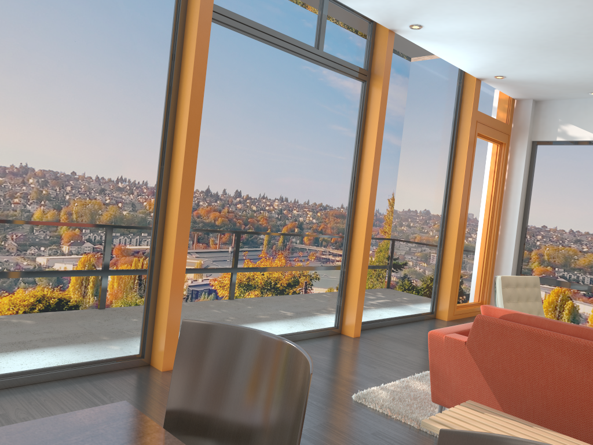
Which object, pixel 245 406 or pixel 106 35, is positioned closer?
pixel 245 406

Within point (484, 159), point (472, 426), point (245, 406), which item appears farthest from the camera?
point (484, 159)

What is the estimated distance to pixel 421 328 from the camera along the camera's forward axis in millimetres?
6063

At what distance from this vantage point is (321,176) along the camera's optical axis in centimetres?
496

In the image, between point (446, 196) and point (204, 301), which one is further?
point (446, 196)

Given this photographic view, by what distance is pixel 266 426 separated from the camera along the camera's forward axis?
1.26m

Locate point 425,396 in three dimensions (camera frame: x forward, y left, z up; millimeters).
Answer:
(3683, -928, -1280)

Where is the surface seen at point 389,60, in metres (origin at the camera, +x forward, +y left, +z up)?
(5.23, -0.95, 1.60)

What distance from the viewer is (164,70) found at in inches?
145

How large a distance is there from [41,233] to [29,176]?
0.36 metres

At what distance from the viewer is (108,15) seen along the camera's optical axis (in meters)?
3.35

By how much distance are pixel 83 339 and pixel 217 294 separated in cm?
111

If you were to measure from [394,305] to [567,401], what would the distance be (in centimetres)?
354

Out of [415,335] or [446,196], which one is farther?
[446,196]

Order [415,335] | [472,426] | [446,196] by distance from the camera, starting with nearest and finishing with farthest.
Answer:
[472,426]
[415,335]
[446,196]

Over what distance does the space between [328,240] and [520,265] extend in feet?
12.5

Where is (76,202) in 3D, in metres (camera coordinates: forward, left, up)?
(3.32, 1.43, 0.10)

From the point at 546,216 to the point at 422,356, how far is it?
3.68m

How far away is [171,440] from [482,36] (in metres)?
4.99

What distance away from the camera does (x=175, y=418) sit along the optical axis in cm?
137

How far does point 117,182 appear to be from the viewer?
3510 mm

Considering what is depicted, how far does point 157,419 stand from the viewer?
9.55ft

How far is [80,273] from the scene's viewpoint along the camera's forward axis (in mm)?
3390
